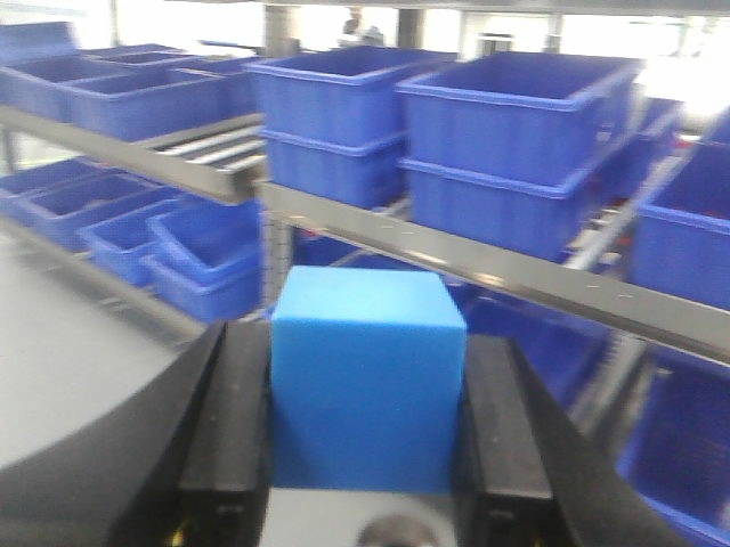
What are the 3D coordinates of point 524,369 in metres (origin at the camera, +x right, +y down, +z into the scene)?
(0.033, 0.024, 0.110)

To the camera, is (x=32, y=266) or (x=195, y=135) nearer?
(x=195, y=135)

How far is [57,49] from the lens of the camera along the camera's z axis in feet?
8.536

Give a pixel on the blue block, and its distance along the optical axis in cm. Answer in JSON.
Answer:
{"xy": [367, 382], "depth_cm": 10.1}

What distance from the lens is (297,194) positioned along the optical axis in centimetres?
146.5

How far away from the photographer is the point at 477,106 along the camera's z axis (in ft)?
3.451

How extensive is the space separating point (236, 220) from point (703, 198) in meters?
1.532

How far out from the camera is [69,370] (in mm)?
1983

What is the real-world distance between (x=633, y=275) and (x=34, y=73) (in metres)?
2.504

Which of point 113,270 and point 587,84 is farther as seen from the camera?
point 113,270

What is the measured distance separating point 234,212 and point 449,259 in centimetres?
115.3

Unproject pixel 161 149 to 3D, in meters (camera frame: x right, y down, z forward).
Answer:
(-0.660, -0.330, 1.945)

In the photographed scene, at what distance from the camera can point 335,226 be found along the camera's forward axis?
1421 mm

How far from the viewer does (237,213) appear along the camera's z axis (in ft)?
7.127

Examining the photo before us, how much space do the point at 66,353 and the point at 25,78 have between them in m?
1.065

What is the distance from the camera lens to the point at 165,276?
1894 millimetres

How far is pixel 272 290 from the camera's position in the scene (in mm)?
1792

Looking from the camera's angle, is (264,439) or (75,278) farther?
(75,278)
